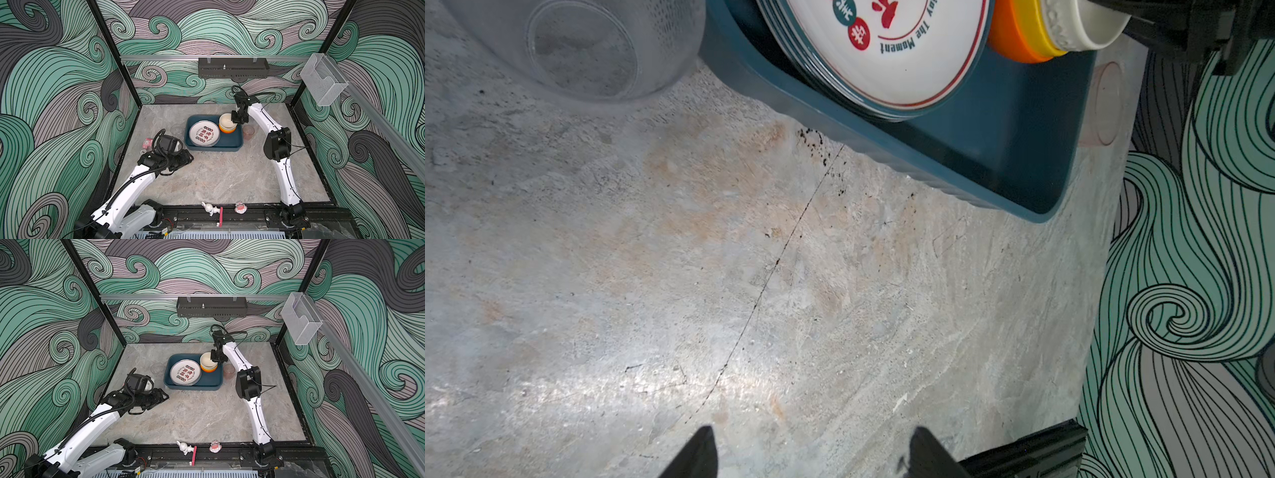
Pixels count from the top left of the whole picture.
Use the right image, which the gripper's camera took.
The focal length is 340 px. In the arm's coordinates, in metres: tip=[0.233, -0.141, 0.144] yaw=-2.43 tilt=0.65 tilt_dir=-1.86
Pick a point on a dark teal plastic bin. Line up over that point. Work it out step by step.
Dark teal plastic bin: pixel (1016, 169)
Spot straight below the gripper: (686, 310)
Offset right in the picture ≈ 0.324 m
Offset up in the picture ≈ 0.093 m
Picture right, in the arm's axes = (cos(yaw), sin(yaw)) = (cos(-2.43), sin(-2.43)) = (-0.757, -0.653)
Picture up, in the arm's axes = (-sin(yaw), cos(yaw)) = (0.653, -0.757)
Move = offset right · picture right + offset up · picture up = 0.324 · (-0.757, -0.653) + 0.093 · (0.653, -0.757) = (-0.185, -0.282) m
Target = tip + move = (0.233, -0.141) + (-0.185, -0.282) = (0.048, -0.423) m
Length of the move = √((-0.185)² + (-0.282)²) = 0.337 m
Lined up before the move (within 0.02 m)? 0.337 ≥ 0.02, so no
